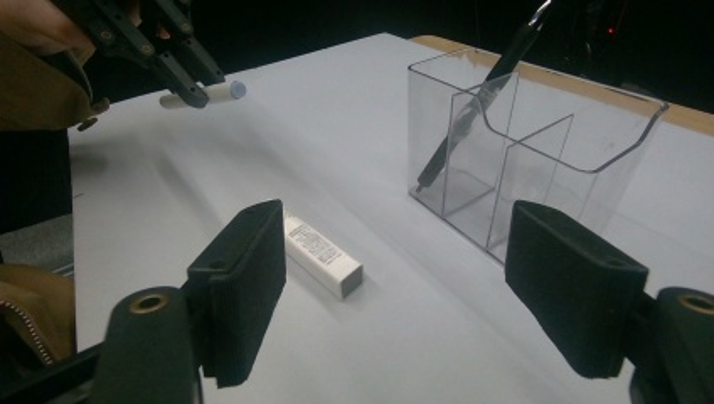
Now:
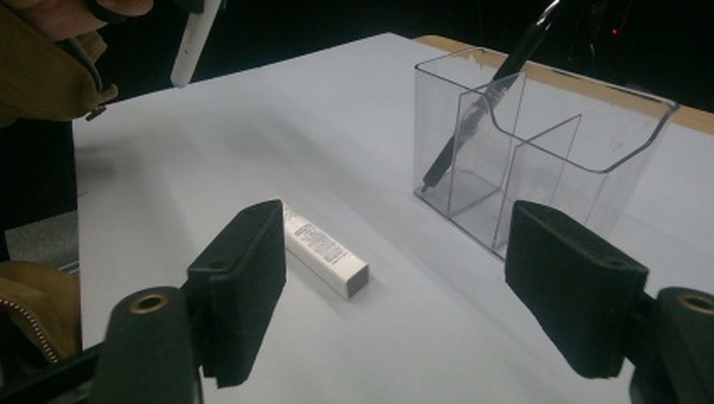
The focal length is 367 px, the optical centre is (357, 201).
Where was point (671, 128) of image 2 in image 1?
[661, 128]
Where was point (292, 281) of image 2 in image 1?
[288, 282]
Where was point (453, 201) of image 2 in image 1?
[448, 200]
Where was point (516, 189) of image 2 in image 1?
[509, 188]
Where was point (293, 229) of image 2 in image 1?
[288, 230]
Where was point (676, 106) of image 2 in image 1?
[665, 106]
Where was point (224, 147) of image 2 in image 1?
[220, 148]
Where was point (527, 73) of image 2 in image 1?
[520, 73]
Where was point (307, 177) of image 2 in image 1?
[302, 178]
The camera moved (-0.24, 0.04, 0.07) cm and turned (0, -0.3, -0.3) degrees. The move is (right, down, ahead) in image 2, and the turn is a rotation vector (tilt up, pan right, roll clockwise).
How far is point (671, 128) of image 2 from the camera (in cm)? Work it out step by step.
In image 1: (661, 128)
Lens distortion: small
Without the rotation = (661, 128) rotated by (0, 0.3, 0.3) degrees = (665, 129)
Parallax in x = 665 - 671 = -6 px, too small to triangulate
Depth ≈ 34.7 cm
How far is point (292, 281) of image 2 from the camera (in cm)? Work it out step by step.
In image 1: (288, 282)
Lens distortion: small
Without the rotation = (288, 282) rotated by (0, 0.3, 0.3) degrees = (290, 282)
Parallax in x = 290 - 292 = -2 px, too small to triangulate
Depth ≈ 23.1 cm
